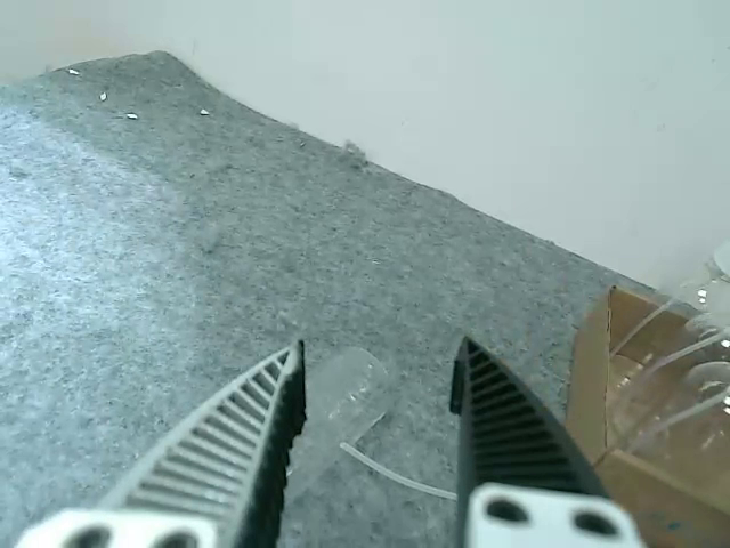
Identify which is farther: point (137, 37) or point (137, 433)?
point (137, 37)

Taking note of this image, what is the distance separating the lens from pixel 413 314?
376mm

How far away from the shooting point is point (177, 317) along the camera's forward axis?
32.4cm

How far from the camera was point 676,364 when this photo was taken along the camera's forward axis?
296 mm

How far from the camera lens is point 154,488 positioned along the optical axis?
81 mm

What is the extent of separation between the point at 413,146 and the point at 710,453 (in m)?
0.36

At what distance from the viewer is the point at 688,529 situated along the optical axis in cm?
25.0

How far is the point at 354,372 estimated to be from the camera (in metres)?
0.32

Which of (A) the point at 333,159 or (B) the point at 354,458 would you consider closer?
(B) the point at 354,458

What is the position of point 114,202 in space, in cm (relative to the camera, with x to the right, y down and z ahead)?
(-19.1, -5.7, 39.8)

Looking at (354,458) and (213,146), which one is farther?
(213,146)

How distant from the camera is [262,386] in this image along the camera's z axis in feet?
0.36

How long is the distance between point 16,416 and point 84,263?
4.68 inches

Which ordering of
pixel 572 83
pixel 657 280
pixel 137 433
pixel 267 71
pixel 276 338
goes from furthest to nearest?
pixel 267 71
pixel 657 280
pixel 572 83
pixel 276 338
pixel 137 433

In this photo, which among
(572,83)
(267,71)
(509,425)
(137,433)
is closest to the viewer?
(509,425)

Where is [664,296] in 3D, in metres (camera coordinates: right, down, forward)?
(0.279, 0.018, 0.478)

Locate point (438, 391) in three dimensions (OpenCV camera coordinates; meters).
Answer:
(0.048, 0.073, 0.327)

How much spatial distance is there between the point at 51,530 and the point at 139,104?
1.730ft

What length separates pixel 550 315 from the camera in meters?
0.41

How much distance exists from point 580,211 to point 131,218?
386mm

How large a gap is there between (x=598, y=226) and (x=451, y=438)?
0.28 meters

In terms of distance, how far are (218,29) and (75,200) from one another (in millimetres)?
261

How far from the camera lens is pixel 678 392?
26.3cm
